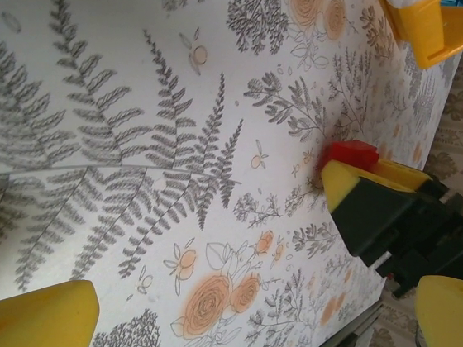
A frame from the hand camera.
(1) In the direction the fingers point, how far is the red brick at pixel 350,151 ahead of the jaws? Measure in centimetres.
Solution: Looks like 16.3 centimetres.
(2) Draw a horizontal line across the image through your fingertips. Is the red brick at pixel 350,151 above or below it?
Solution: In the image, the red brick at pixel 350,151 is above the fingertips.
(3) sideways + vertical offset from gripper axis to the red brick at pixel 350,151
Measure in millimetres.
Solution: Move the gripper 76 millimetres to the right and 21 millimetres down.
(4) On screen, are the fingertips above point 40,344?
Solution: Yes.
